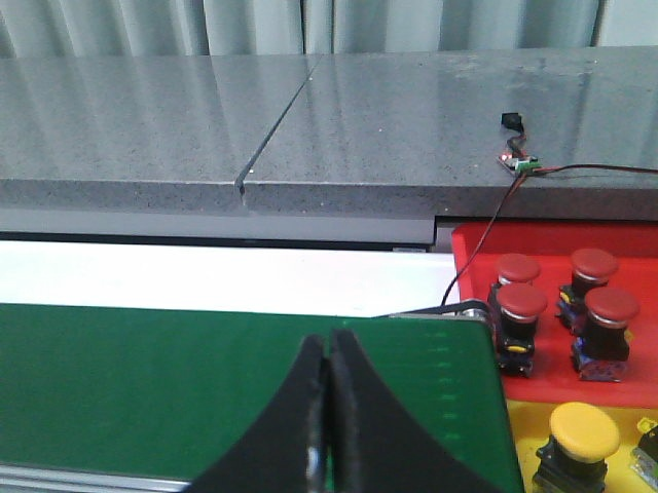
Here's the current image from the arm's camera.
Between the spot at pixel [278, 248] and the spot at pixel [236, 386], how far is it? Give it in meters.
Around 0.293 meters.
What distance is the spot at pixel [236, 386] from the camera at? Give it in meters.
Around 0.356 meters.
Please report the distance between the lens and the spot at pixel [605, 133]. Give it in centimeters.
Around 63.5 centimeters.
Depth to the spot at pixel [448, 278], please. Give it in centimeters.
Around 55.7 centimeters.
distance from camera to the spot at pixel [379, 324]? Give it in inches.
Around 15.7 inches.
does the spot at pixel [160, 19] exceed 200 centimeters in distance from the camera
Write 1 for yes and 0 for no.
0
